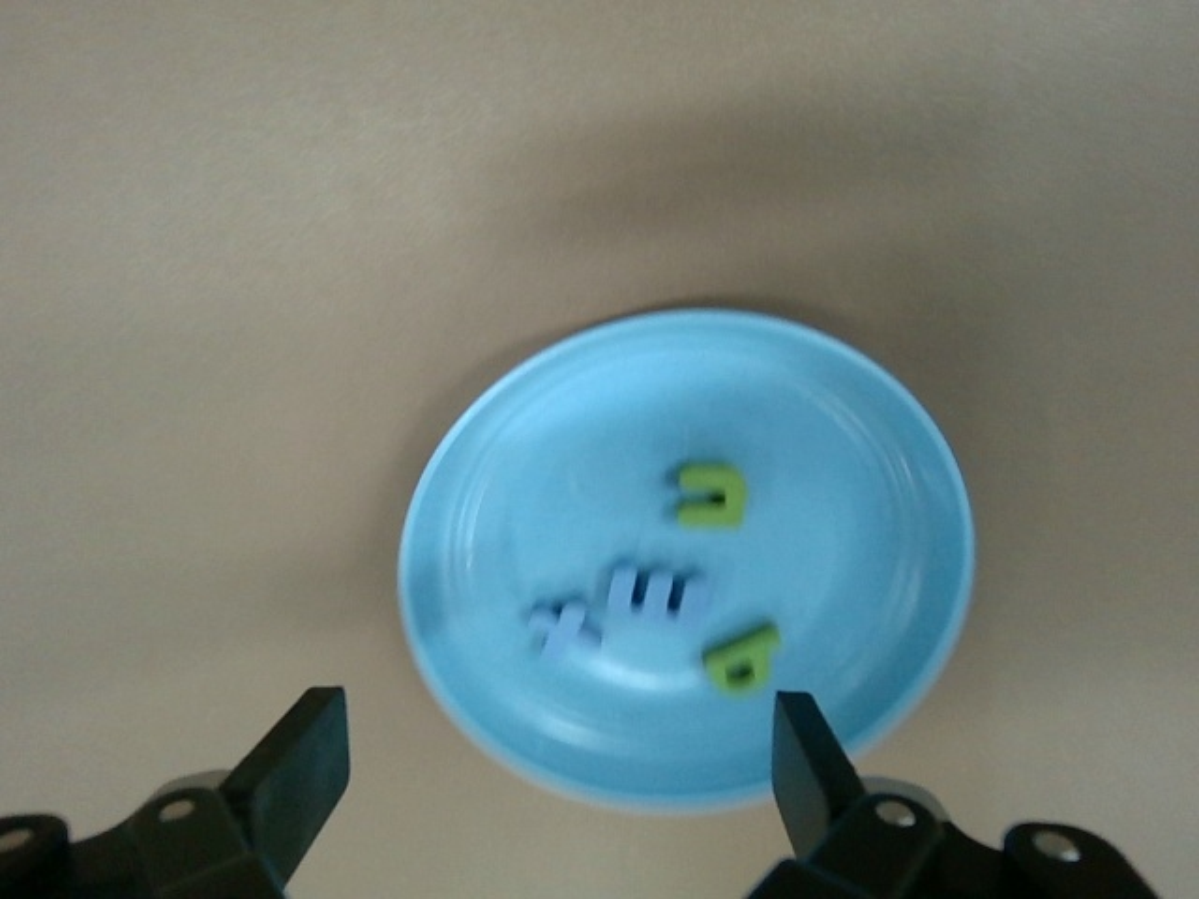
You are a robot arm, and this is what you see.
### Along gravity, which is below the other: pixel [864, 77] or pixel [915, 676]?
pixel [864, 77]

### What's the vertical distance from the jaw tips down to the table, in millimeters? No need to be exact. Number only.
116

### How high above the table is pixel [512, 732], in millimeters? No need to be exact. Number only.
18

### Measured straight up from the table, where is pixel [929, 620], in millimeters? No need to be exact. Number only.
22

